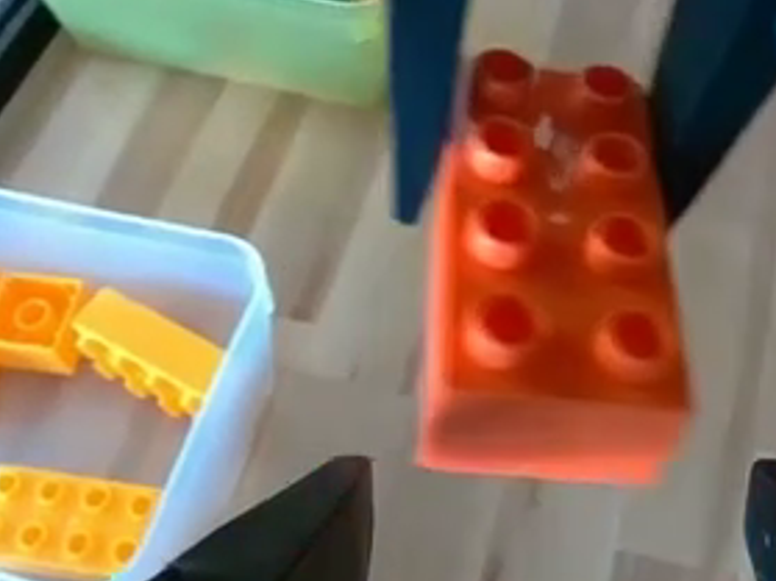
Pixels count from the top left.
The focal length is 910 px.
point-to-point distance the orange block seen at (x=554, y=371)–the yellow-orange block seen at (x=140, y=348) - 254 millimetres
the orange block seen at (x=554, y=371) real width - 31 millimetres
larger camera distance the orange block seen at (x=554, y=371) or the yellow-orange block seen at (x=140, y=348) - the yellow-orange block
